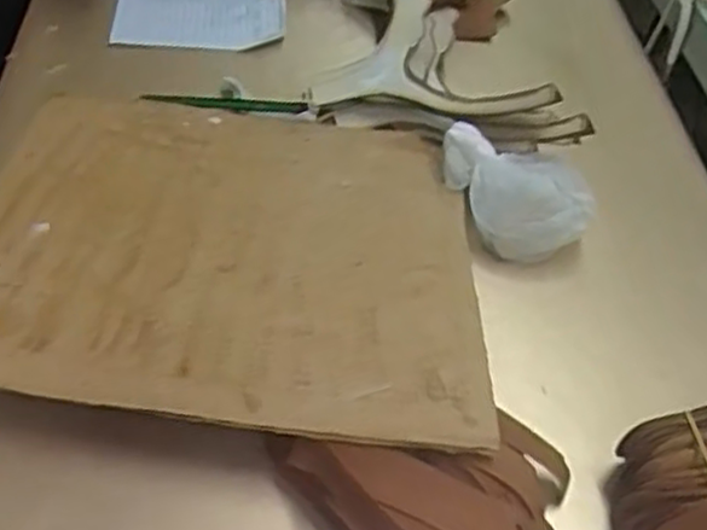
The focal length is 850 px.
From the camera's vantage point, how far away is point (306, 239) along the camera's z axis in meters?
0.519

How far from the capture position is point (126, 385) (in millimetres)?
412

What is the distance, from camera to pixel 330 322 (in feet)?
1.539

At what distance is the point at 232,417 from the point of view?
408mm

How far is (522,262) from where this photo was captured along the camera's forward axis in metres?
0.545

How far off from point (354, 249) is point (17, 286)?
196 mm

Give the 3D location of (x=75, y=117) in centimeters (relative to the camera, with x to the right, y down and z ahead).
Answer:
(-19.2, -10.2, 57.8)

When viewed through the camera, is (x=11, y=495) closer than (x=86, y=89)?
Yes

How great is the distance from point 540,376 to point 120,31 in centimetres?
40.7

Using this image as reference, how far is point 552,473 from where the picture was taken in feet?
1.441

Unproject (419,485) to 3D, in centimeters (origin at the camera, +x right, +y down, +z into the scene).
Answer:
(3.0, 10.2, 39.6)

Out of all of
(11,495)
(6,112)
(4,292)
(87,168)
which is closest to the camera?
(11,495)

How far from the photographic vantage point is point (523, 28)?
743mm

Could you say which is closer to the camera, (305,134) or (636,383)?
(636,383)

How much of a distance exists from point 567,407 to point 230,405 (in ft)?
0.617

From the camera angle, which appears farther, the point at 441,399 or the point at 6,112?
the point at 6,112

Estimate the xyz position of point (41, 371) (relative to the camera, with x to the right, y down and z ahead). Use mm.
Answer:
(-155, 53, 411)

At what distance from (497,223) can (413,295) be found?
3.40 inches

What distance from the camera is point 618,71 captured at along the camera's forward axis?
28.17 inches

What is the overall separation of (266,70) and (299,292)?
243mm

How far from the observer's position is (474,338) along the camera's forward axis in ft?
1.509

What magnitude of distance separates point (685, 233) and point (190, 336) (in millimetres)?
333

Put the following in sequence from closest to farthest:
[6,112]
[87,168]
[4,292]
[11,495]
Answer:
[11,495] < [4,292] < [87,168] < [6,112]
